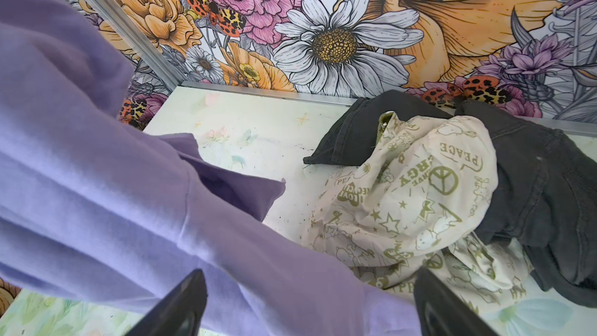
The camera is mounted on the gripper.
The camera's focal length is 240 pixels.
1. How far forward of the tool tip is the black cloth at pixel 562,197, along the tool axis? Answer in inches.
around 5.4 inches
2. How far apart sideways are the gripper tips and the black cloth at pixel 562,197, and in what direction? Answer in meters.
0.274 meters right
